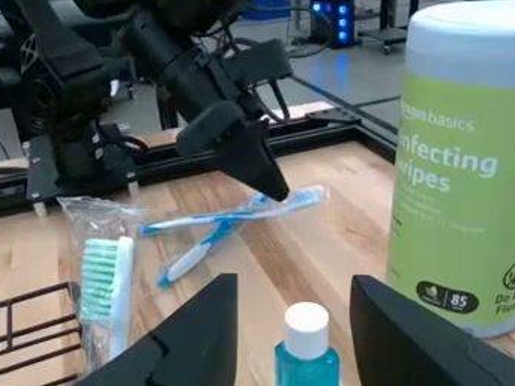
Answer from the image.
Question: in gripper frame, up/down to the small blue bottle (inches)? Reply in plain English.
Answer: Offset is 4.1 in down.

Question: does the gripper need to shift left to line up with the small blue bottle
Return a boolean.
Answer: false

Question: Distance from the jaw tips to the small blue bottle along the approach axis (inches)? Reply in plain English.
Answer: The small blue bottle is 4.5 in ahead.

